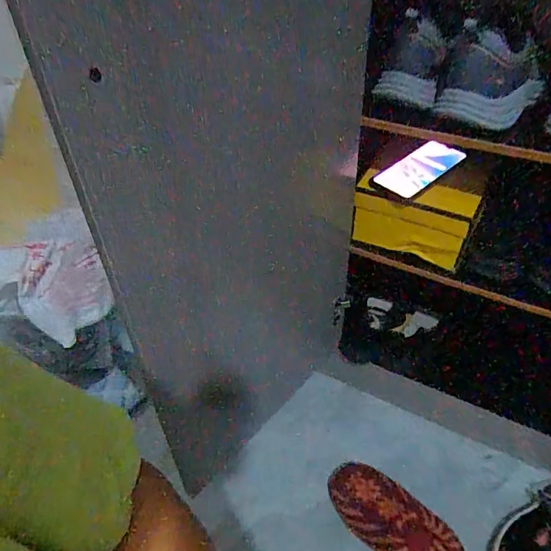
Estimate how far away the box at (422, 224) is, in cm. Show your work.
Edge pixels: (353, 197), (467, 234)
True size ~ 19.0 cm
Apparent size = sqrt((467 - 353)**2 + (234 - 197)**2) = 120 px
Focal length ~ 450 px
Distance from the camera = focal length * true size / apparent size = 450 * 19.0 / 120 = 71.2 cm
